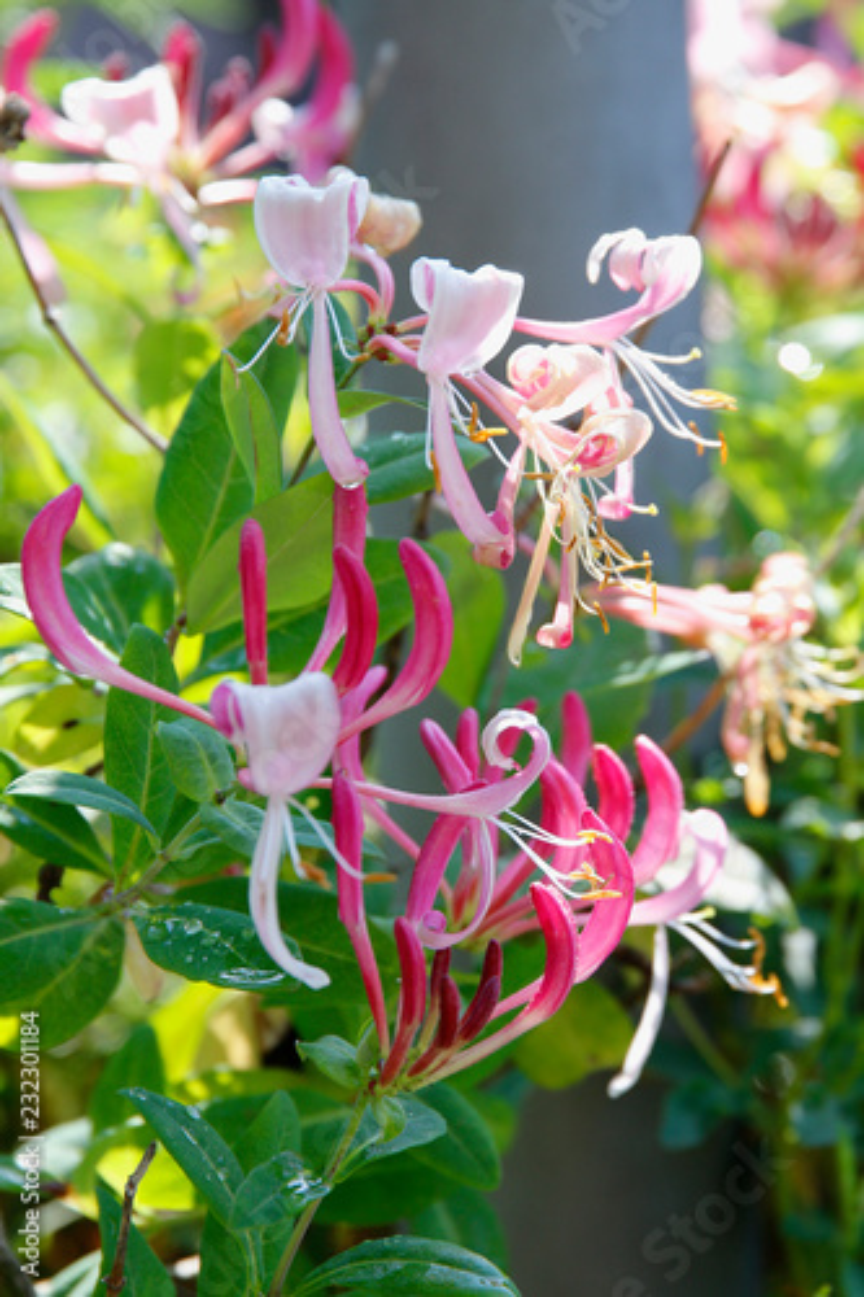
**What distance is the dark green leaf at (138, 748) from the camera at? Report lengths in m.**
About 0.229 m from the camera.

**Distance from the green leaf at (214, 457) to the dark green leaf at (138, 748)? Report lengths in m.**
approx 0.039 m

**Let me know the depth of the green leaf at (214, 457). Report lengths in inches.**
9.8 in.

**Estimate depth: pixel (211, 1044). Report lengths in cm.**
That's 31.3 cm.

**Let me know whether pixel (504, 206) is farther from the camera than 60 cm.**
No

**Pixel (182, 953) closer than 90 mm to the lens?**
No

